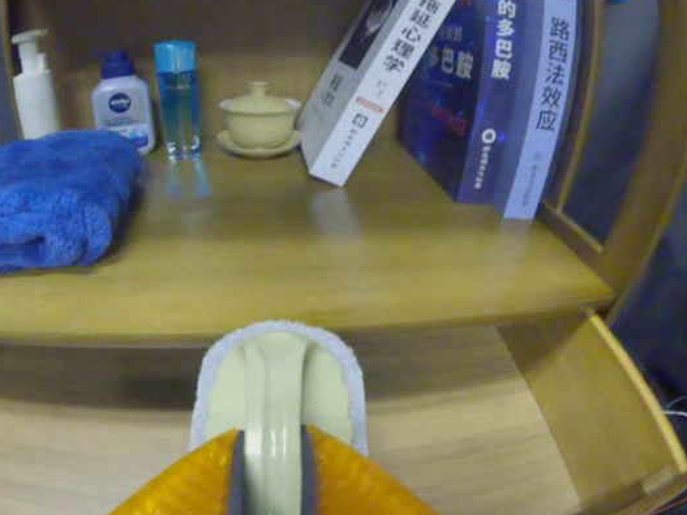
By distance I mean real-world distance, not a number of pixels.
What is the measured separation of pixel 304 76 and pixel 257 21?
9.5 centimetres

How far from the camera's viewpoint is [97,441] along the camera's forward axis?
0.778 feet

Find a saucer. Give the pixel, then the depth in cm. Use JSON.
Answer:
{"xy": [282, 149], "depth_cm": 40.3}

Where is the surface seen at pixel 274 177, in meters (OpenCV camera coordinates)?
(-0.061, -0.083, 0.376)

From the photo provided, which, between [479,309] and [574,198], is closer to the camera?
[479,309]

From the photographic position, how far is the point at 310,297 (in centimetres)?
23.5

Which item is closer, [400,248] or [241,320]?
[241,320]

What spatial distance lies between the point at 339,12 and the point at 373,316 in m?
0.410

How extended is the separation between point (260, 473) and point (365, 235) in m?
0.212

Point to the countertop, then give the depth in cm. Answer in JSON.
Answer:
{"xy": [265, 275], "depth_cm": 24.8}

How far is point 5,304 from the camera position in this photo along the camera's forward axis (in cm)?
19.5

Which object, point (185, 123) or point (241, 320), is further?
point (185, 123)

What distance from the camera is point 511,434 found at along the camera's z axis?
11.07 inches

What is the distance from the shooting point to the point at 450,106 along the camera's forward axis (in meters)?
0.353

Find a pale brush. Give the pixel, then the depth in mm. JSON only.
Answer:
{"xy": [279, 373], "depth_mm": 142}

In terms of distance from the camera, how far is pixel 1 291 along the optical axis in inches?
8.00

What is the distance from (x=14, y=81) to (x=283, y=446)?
453 mm

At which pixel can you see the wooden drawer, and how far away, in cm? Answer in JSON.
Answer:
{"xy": [43, 438], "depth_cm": 22.8}

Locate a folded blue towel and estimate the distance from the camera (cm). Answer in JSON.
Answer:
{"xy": [11, 204], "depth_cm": 19.5}

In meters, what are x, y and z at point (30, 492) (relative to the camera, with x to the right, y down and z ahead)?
(-0.206, 0.186, 0.189)

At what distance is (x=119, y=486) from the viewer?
0.212 meters

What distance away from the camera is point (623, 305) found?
0.264 meters
